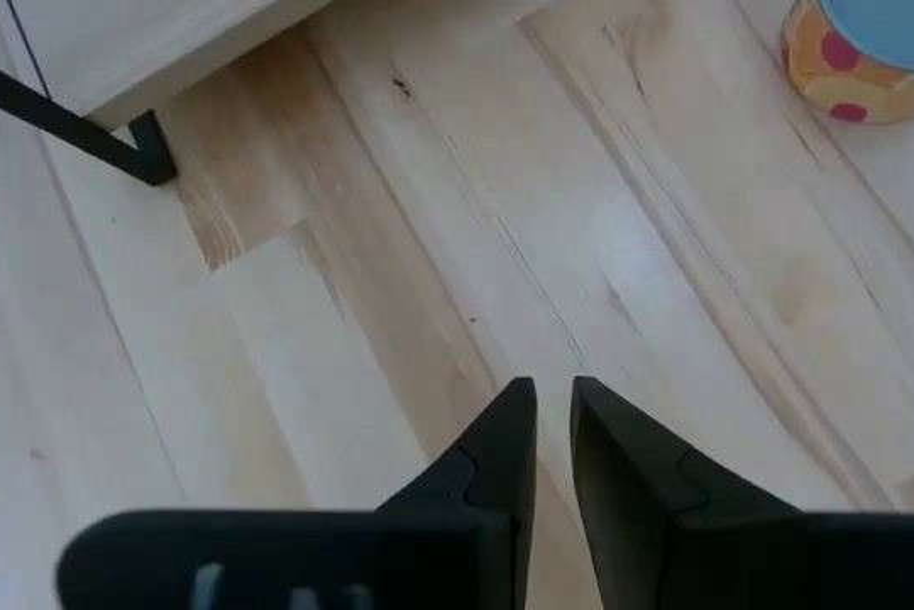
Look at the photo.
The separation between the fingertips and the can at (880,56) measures 15 cm.
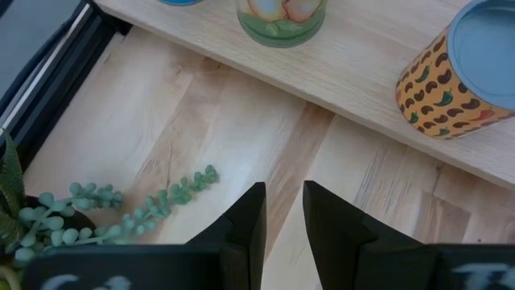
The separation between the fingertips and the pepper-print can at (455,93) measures 10 cm.
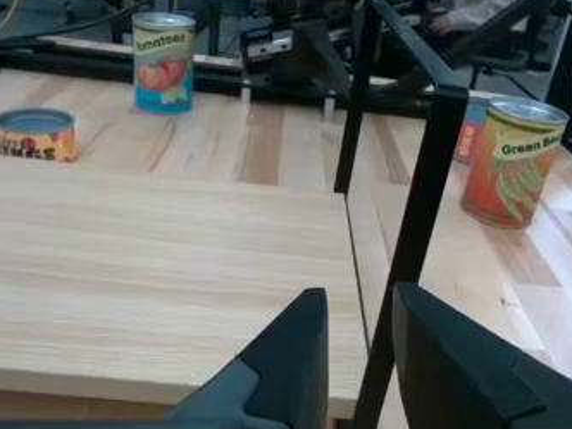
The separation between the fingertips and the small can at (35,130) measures 44 cm.
